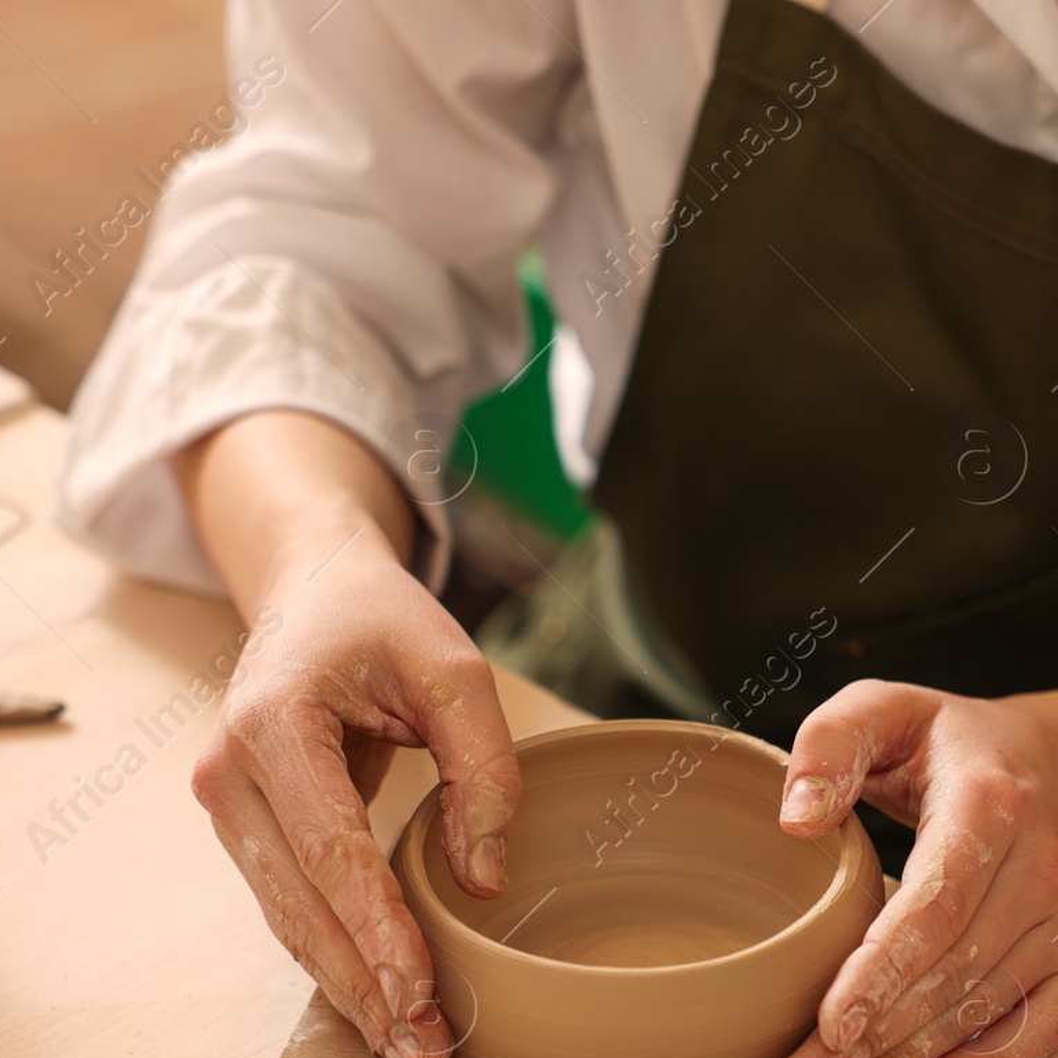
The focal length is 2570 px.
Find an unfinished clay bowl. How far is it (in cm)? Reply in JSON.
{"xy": [640, 927], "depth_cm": 77.3}
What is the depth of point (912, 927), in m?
0.69
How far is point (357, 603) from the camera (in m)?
0.77
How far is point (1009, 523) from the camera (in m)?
0.91
